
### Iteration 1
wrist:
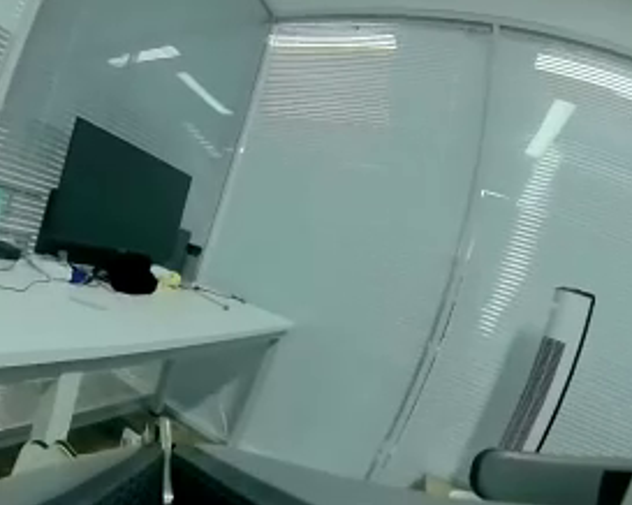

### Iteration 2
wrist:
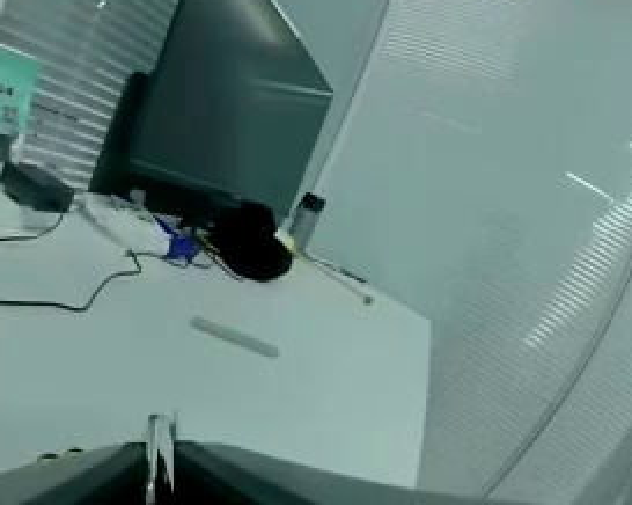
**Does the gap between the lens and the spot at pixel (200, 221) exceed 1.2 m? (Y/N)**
N

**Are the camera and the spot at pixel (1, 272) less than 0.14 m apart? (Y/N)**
N

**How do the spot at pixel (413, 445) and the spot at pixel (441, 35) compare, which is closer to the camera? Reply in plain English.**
Between the spot at pixel (413, 445) and the spot at pixel (441, 35), the one more in the foreground is the spot at pixel (413, 445).

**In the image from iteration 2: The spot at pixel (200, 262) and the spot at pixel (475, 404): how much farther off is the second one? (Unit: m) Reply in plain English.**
Taking the spot at pixel (200, 262) as the reference, the spot at pixel (475, 404) is farther away by 0.74 m.

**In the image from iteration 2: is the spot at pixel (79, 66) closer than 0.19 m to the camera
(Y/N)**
N

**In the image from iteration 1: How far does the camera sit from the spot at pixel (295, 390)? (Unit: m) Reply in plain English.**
The camera is separated from the spot at pixel (295, 390) by 1.62 m.

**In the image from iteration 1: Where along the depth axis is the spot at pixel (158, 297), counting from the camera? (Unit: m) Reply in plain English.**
The distance from the camera to the spot at pixel (158, 297) is 1.05 m.

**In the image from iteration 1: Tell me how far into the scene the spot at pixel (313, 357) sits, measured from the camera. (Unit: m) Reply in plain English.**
By my estimate, the spot at pixel (313, 357) is 1.63 m from the camera.

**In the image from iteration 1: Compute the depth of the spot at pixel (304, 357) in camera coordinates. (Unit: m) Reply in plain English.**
The z-distance from the camera to the spot at pixel (304, 357) is 1.64 m.

